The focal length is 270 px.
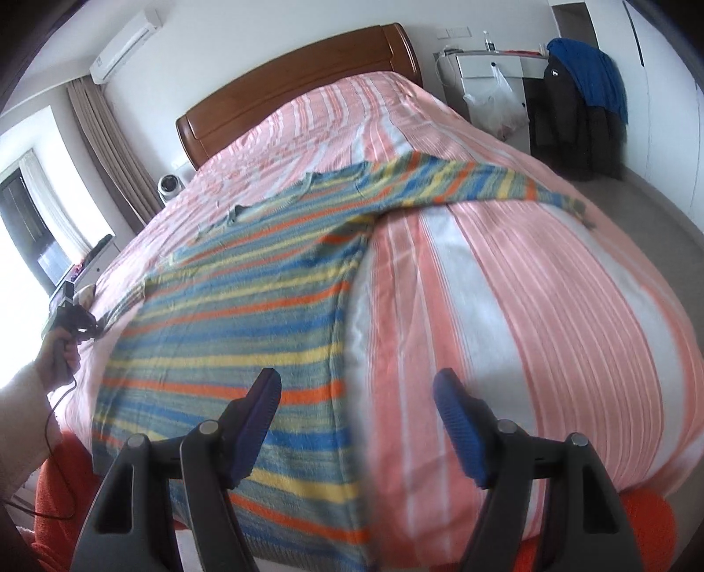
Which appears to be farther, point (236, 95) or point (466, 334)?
point (236, 95)

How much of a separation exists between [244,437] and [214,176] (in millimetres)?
1460

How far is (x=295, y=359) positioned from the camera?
0.544 ft

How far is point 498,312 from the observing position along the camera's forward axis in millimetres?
137

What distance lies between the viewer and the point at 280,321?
0.20 metres

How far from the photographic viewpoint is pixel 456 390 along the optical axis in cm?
9.3

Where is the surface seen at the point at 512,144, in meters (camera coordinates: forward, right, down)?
(1.202, 0.920, -0.919)

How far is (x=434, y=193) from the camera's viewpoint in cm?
25.1

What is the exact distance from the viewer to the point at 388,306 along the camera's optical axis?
0.18 metres

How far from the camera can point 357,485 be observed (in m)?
0.10

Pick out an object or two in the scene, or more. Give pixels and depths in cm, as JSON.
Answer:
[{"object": "wooden headboard", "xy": [299, 84], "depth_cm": 130.4}, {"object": "pink-and-white striped sheet", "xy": [550, 282], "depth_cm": 13.1}]

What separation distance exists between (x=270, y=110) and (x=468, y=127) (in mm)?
1423

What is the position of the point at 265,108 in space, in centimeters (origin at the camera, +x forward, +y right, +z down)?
(141.1, -60.4, -128.7)

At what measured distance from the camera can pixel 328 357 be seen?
0.16 meters

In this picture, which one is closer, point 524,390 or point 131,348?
point 524,390

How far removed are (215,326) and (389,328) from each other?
0.524ft

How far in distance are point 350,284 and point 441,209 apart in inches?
4.54

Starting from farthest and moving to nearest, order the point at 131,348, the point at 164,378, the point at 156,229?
the point at 156,229 → the point at 131,348 → the point at 164,378
